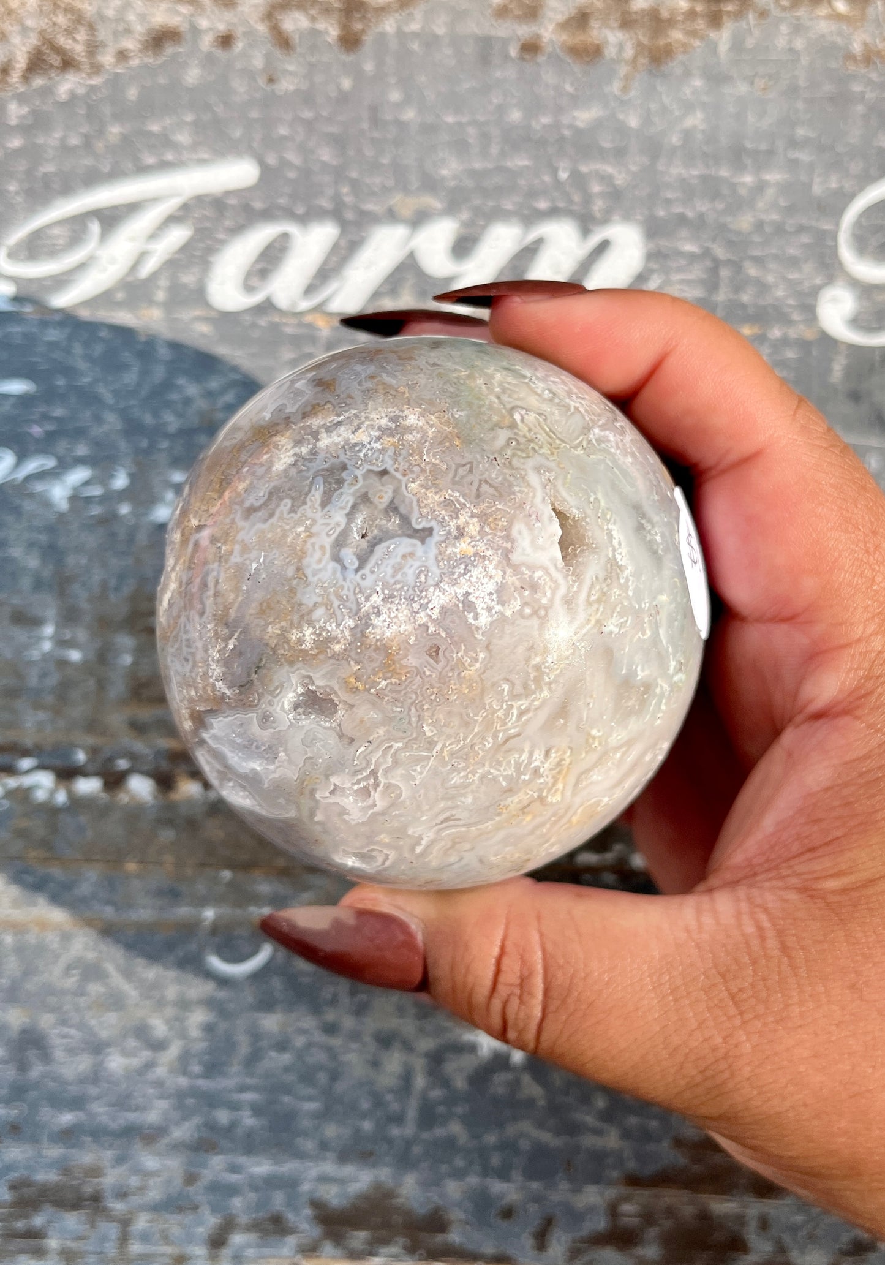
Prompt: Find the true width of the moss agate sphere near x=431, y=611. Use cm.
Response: 7 cm

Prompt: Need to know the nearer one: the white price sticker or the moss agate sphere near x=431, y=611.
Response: The moss agate sphere

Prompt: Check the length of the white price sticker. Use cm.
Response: 2 cm

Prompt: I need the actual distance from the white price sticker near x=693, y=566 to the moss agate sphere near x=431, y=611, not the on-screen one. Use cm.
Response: 5 cm

